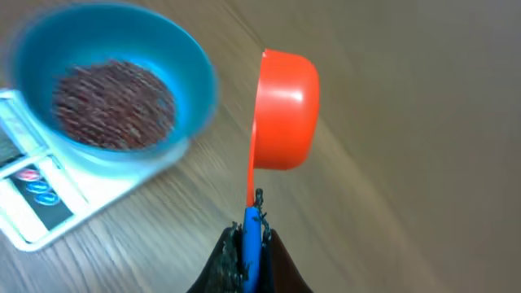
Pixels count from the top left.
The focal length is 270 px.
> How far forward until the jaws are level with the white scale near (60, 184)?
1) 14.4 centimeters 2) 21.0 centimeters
1
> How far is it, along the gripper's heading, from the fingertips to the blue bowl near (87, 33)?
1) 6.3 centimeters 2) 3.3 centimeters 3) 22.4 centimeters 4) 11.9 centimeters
3
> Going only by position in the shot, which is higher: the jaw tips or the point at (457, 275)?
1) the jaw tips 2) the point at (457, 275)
1
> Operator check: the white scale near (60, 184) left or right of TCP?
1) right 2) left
2
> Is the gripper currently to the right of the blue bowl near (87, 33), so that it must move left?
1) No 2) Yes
2
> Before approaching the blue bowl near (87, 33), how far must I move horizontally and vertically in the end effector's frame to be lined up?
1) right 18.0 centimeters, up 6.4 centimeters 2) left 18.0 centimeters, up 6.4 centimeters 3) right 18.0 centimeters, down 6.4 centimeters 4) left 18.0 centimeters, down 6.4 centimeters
2
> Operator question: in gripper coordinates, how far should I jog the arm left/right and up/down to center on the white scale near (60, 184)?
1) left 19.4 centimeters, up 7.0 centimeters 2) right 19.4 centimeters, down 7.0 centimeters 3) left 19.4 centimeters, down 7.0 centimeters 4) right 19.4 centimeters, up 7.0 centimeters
3
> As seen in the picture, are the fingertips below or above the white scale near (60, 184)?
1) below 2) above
1
